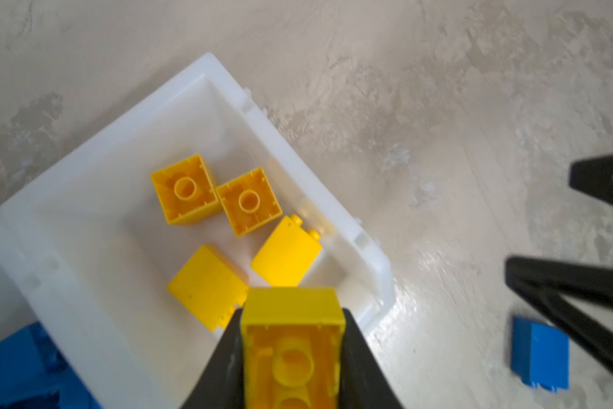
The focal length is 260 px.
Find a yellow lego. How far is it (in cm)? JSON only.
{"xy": [292, 323], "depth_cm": 7.0}
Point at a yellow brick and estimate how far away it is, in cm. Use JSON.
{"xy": [287, 254], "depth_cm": 16.5}
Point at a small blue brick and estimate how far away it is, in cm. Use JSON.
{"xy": [540, 344], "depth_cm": 19.4}
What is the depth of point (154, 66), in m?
0.21
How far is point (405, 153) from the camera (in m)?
0.22
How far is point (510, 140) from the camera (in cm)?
23.8
